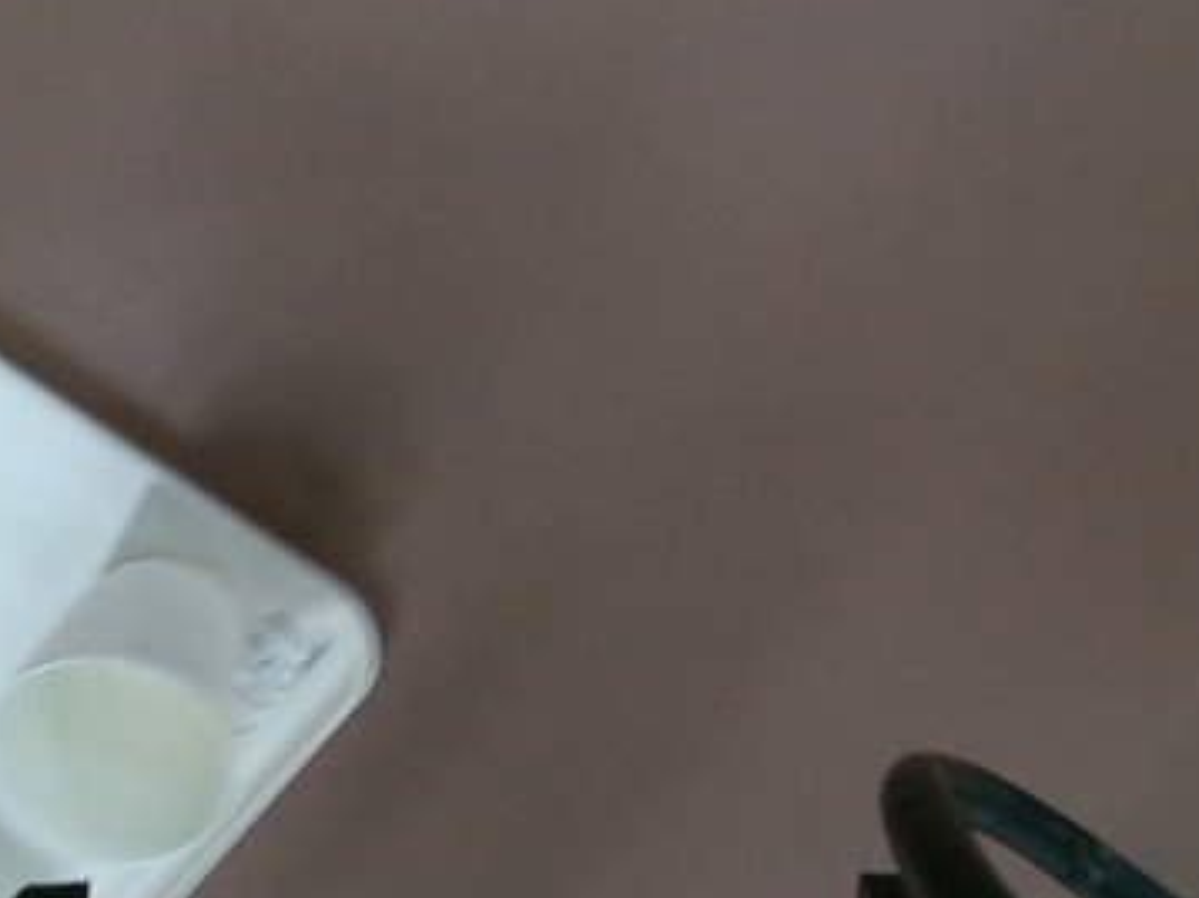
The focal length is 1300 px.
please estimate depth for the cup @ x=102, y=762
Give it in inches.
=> around 15.0 inches
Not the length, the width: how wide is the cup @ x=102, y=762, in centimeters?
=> around 7.1 centimeters
